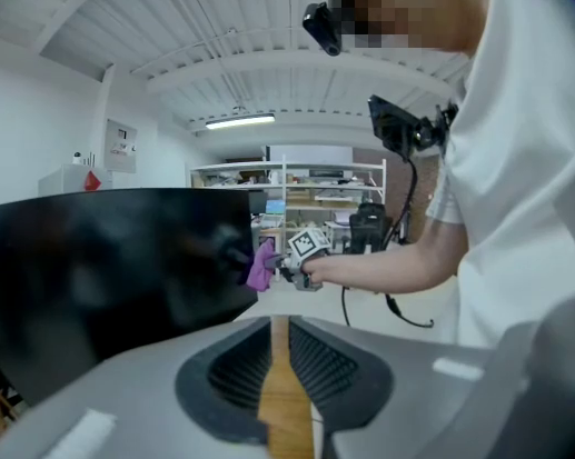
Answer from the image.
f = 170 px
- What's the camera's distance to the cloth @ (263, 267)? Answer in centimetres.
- 50 centimetres
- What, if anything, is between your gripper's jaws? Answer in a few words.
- A flat, wooden-looking brown object
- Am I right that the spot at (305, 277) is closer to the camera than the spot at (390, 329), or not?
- yes
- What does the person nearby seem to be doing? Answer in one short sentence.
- The person seems to be wiping a large dark panel with a purple cloth held in a gripper.
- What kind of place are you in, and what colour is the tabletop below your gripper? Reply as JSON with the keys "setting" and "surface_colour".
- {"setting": "indoor workshop or lab", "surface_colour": "grey"}
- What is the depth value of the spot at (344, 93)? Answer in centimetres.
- 215 centimetres
